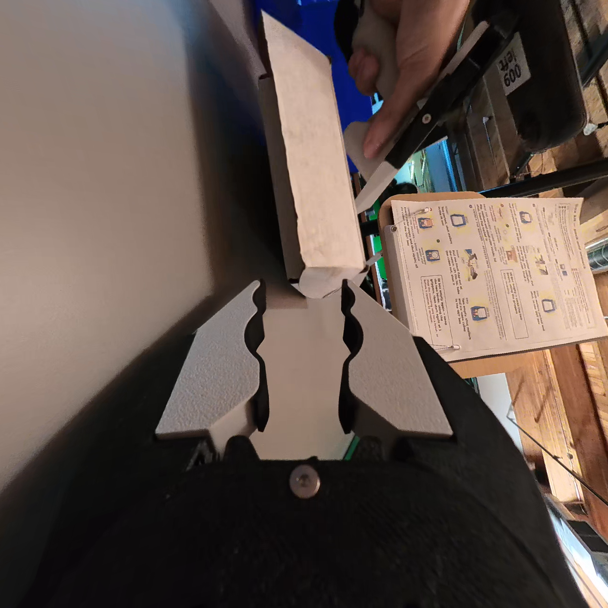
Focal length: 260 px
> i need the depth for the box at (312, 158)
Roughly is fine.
~15 centimeters
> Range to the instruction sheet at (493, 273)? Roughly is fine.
~47 centimeters
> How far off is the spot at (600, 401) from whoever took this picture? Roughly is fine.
~392 centimeters
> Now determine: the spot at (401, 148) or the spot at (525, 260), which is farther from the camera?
the spot at (525, 260)
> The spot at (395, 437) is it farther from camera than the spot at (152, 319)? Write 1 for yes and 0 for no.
0
